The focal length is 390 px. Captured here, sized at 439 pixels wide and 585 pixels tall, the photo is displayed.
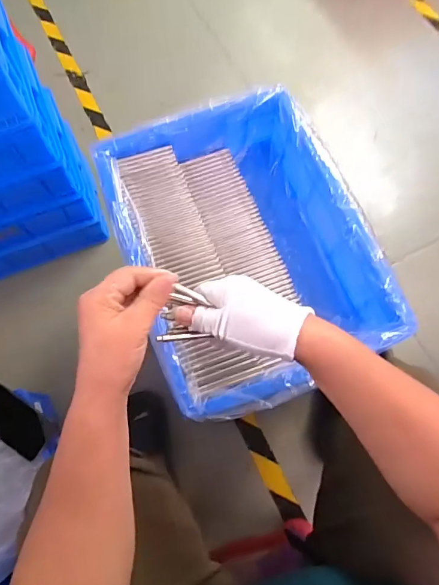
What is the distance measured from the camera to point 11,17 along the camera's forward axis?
1135 millimetres

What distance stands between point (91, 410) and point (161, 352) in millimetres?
154

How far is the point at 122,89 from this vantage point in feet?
3.507

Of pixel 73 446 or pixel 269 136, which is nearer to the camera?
pixel 73 446

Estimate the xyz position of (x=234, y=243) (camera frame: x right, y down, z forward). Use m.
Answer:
(0.023, -0.076, 0.604)

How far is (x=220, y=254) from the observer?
60.1 cm

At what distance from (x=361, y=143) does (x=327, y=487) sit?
91.8 centimetres

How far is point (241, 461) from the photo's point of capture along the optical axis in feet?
2.670

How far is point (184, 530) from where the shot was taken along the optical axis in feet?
1.456

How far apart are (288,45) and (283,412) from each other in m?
1.077

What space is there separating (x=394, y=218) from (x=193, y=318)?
34.66 inches

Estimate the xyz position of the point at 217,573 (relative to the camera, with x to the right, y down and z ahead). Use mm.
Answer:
(-3, 334, 471)

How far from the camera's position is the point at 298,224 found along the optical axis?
2.088 ft

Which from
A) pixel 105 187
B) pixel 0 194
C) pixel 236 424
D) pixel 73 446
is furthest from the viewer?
pixel 236 424

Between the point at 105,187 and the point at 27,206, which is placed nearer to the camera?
the point at 105,187

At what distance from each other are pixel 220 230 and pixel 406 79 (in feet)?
2.688

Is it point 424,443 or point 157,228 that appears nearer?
point 424,443

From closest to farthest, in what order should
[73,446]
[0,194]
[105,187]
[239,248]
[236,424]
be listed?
[73,446] < [105,187] < [239,248] < [0,194] < [236,424]

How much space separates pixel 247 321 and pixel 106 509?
19.6 cm

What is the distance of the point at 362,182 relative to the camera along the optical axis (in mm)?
1097

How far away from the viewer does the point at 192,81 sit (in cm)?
106.3

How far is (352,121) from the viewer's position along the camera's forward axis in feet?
3.600

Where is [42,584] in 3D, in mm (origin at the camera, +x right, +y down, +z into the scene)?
(-137, 226, 303)
